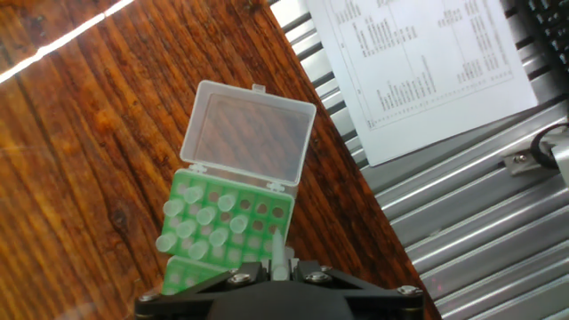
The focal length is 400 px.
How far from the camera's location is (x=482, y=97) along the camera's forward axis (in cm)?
49.4

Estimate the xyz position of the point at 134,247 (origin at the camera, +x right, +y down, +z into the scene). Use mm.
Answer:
(-210, 126, 556)

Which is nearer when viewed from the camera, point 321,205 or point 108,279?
point 321,205

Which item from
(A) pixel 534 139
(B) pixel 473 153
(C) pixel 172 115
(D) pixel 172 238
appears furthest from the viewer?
(C) pixel 172 115

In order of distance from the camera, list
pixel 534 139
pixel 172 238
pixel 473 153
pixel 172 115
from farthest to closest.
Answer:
pixel 172 115 → pixel 473 153 → pixel 534 139 → pixel 172 238

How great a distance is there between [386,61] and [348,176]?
152 millimetres

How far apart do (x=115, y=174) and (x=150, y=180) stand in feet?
0.167

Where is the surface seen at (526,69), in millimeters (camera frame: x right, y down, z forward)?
(291, -105, 489)

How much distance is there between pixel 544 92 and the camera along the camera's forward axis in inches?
19.24

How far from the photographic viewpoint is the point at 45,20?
0.546m

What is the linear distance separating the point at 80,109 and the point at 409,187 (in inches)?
17.78

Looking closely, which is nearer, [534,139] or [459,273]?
[534,139]

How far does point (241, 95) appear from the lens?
1.422ft

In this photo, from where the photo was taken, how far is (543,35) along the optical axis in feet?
1.562

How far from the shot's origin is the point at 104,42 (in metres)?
0.541

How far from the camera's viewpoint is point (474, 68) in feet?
1.620

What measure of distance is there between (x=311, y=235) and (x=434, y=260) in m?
0.159

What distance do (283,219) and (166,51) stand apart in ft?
0.948

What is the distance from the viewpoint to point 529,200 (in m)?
0.501

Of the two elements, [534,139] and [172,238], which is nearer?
[172,238]

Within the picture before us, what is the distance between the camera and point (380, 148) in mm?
511

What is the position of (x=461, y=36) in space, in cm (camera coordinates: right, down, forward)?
(21.3, -14.7, 49.2)

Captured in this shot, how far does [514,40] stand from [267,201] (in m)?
0.359
